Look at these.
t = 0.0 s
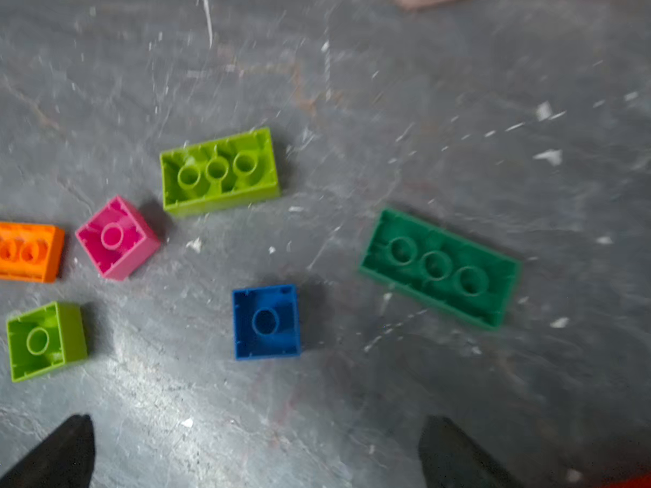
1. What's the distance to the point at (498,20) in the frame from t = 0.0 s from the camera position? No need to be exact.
226 mm.
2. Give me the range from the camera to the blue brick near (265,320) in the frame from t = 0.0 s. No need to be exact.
189 mm.
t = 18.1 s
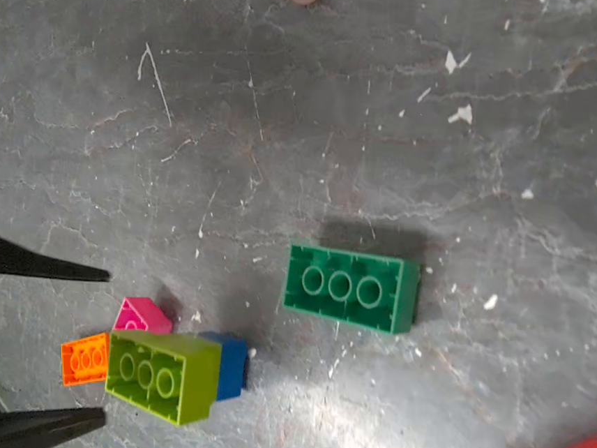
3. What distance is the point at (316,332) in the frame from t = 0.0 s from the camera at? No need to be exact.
195 mm.
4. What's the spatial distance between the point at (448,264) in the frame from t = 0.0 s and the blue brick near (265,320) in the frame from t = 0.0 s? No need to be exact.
92 mm.
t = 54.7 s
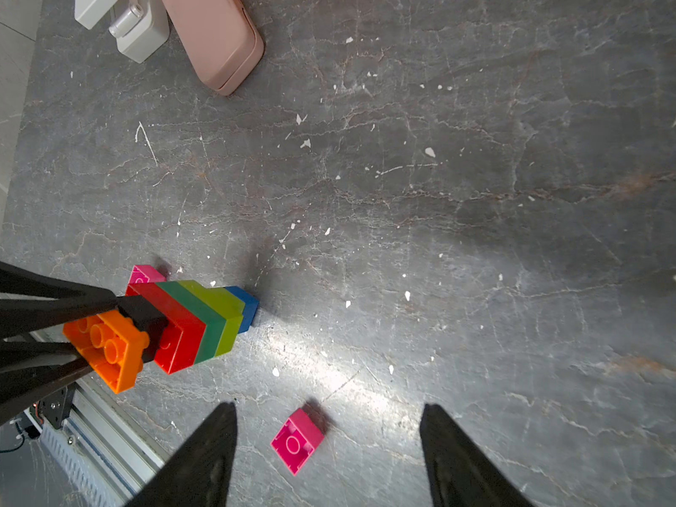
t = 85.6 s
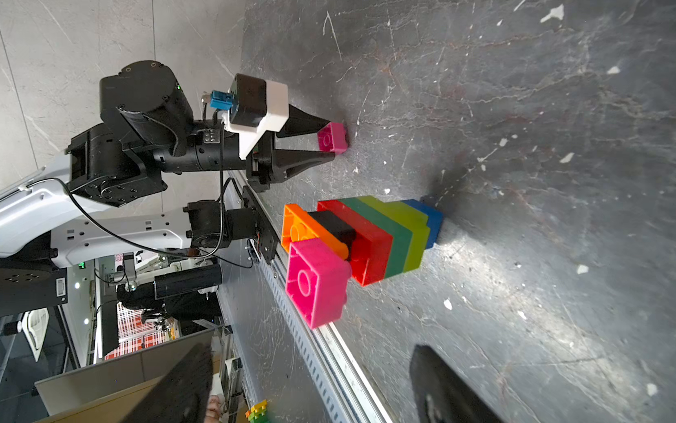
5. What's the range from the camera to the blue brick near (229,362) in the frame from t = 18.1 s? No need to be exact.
269 mm.
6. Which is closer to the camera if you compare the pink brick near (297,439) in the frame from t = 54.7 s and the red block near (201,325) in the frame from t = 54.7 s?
The red block.
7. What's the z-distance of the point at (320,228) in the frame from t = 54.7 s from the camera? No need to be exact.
255 mm.
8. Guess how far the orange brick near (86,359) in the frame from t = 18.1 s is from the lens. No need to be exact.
374 mm.
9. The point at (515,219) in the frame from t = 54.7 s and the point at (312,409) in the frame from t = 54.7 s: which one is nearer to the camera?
The point at (515,219) in the frame from t = 54.7 s.
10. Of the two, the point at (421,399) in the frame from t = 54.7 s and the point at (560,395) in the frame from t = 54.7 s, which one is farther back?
The point at (421,399) in the frame from t = 54.7 s.
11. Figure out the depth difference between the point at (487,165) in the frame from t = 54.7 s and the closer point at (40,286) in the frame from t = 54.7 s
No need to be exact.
50 mm.
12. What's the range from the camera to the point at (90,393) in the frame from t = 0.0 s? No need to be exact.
187 mm.
